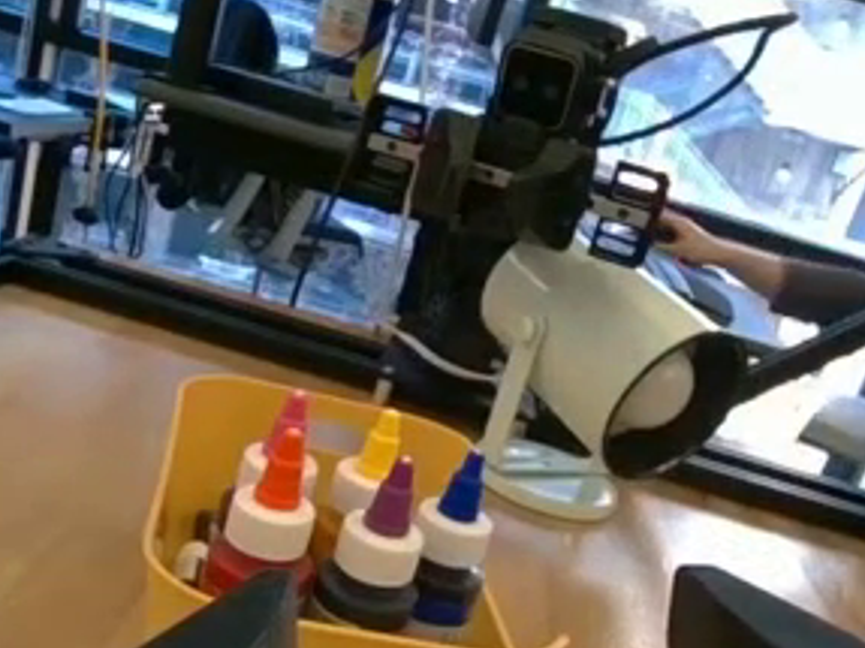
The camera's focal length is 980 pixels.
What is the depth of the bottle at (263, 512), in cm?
31.5
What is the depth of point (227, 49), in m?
1.221
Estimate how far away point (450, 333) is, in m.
0.732
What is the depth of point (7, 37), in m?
3.483
